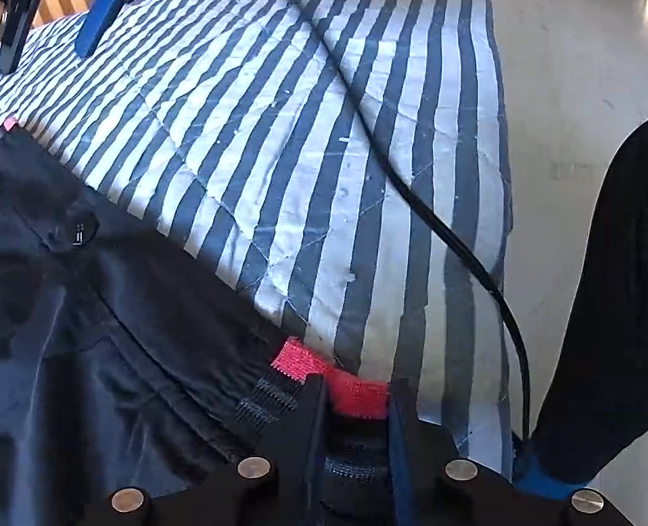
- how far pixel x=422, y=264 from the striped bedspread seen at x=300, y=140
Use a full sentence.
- A string stretched from pixel x=422, y=264 to the striped bedspread seen at x=300, y=140 would measure 97 millimeters.
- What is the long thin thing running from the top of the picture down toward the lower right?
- It is a black cable.
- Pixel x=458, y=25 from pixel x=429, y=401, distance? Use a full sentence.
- The 3D distance between pixel x=458, y=25 and pixel x=429, y=401 comes to 290 millimeters.
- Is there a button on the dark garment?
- Yes, a dark one.
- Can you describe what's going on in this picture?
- A black gripper at the bottom of the view is at the edge of a dark garment with red trim, lying on a padded surface with striped fabric. A black cable runs across the fabric, and a pale floor shows on the right. Part of another gripper-like tool peeks in at the top left.
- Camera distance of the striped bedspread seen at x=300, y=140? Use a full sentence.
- The range from the camera to the striped bedspread seen at x=300, y=140 is 216 millimeters.
